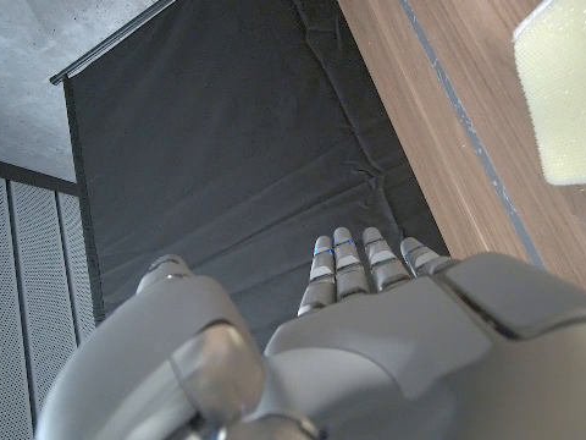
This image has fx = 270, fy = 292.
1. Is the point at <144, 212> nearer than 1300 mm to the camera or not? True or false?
True
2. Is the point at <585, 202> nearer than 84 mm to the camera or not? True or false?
False
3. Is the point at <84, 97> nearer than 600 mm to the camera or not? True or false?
False
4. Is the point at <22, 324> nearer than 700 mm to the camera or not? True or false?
False
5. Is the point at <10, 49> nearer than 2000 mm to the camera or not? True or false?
True
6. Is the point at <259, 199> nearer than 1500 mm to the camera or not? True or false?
True
